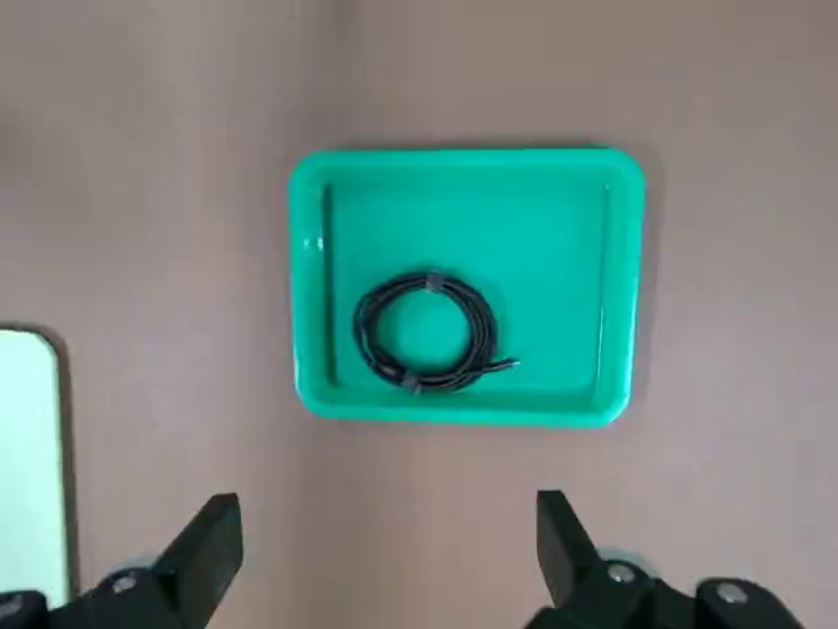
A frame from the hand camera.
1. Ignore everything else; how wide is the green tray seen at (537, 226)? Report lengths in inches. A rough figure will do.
About 13 inches
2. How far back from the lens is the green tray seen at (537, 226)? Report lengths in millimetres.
About 497 millimetres
